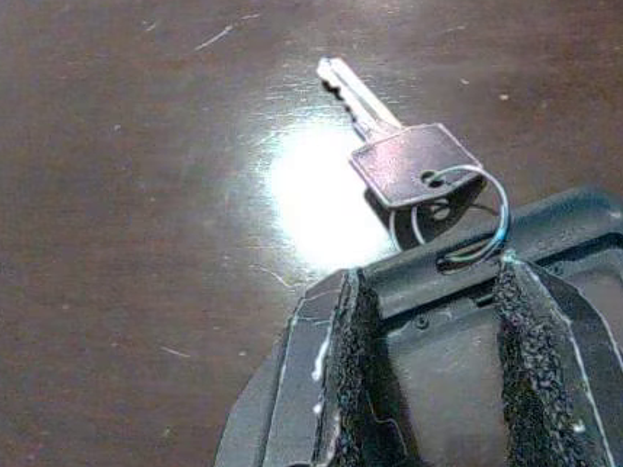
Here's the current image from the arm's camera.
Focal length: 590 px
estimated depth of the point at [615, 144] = 124mm
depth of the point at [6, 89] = 180mm
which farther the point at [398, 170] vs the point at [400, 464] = the point at [398, 170]
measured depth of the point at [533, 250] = 104mm
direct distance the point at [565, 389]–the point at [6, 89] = 174mm
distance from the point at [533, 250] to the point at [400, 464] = 44mm
